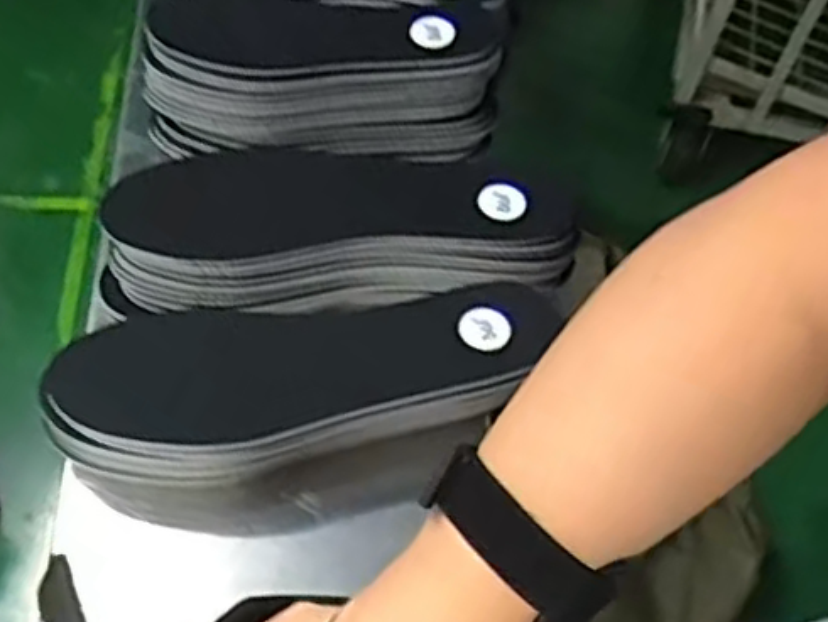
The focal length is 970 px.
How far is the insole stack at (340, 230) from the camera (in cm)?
57.1
